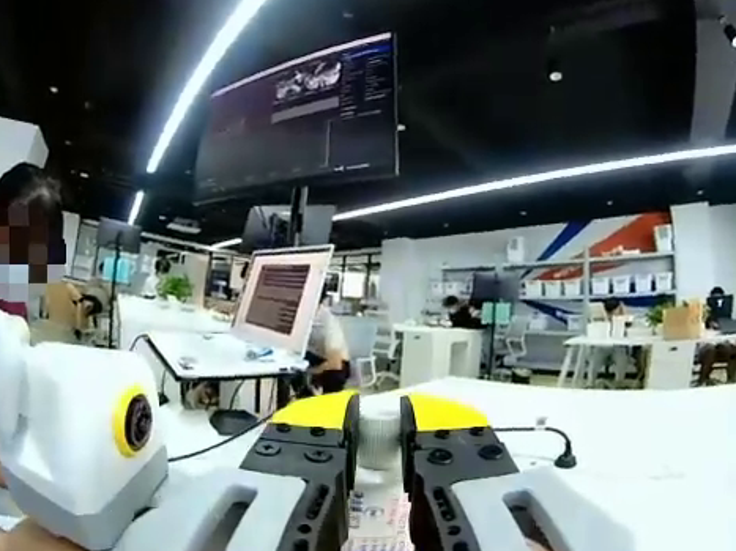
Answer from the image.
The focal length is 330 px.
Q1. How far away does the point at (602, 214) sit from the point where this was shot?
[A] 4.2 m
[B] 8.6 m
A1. [A] 4.2 m

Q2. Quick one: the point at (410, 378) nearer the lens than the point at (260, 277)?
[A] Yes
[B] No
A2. [B] No

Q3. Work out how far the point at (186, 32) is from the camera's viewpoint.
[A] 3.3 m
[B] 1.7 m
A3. [B] 1.7 m

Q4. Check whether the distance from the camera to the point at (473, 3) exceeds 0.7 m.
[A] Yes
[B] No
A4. [A] Yes

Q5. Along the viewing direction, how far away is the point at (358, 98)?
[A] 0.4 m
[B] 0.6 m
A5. [B] 0.6 m

